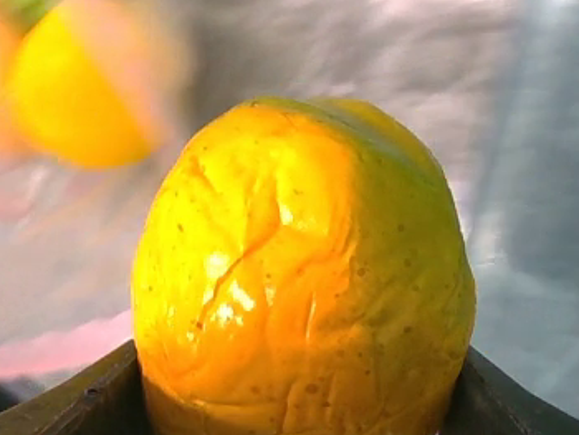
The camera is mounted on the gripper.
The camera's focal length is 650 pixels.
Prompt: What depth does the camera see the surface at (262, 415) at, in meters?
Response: Close to 0.10 m.

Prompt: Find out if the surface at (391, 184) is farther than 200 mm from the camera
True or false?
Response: false

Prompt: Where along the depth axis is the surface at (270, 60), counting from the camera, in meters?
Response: About 0.29 m.

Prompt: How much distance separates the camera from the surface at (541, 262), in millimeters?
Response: 241 mm or so.

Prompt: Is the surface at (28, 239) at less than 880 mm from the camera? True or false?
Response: true

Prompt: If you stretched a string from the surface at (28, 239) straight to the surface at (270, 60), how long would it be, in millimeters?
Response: Somewhere around 220 mm.

